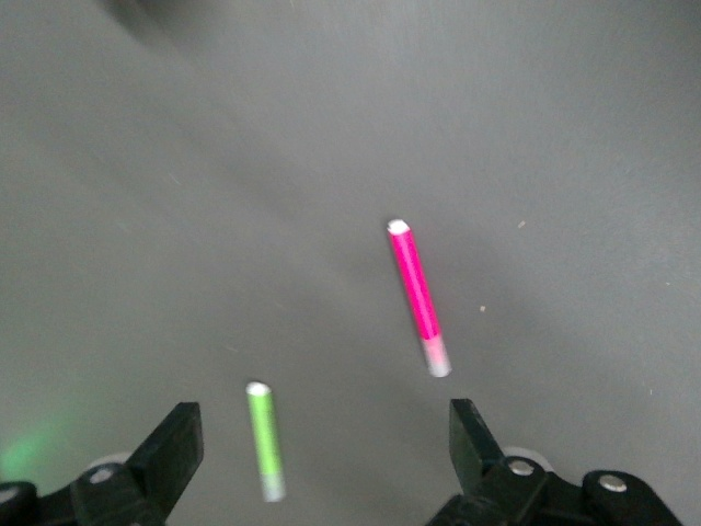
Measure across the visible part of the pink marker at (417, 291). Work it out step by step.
Actual size ≈ 13.7 cm
Edge pixels: (396, 219), (442, 376)
Apparent size = √((442 - 396)² + (376 - 219)²) = 164 px
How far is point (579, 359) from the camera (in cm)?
33.0
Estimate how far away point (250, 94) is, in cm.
31.6
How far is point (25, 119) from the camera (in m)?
0.358
